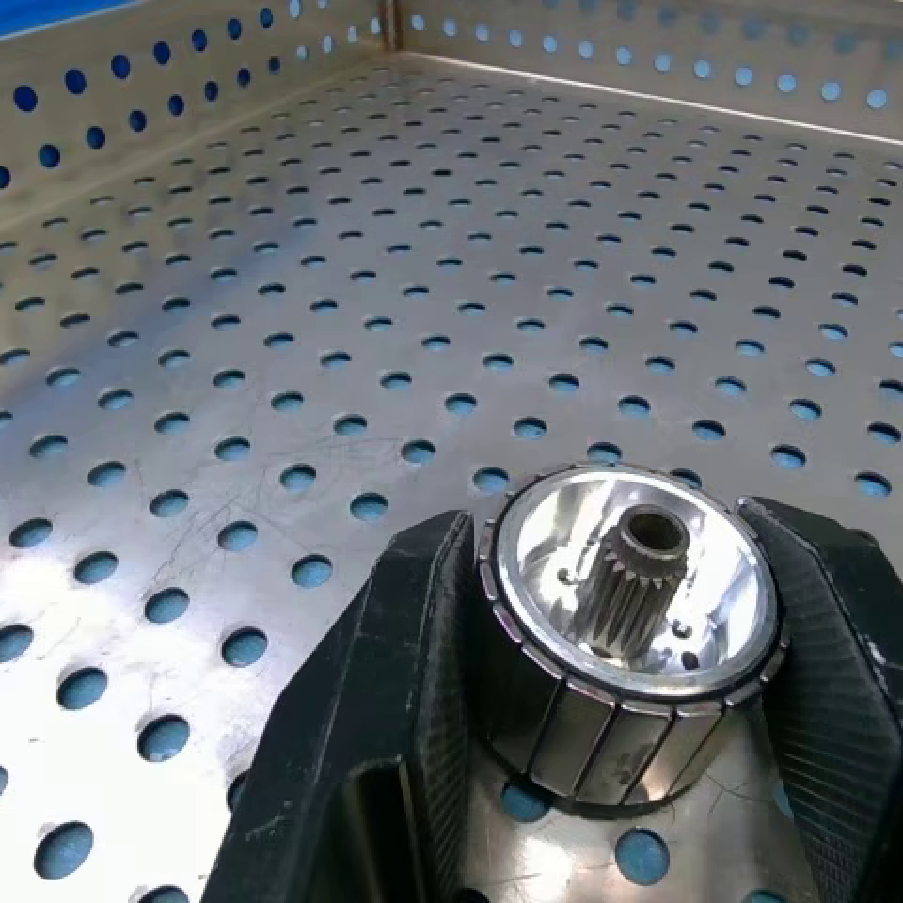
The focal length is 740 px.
**Tell me how far into the scene the metal roller sits, measured from the camera.
A. 4.5 cm
B. 26.1 cm
C. 14.5 cm
D. 8.1 cm**
D. 8.1 cm

**teleop here, will the metal roller fit between the pads at 1.9 cm open?
A. No
B. Yes**
A. No

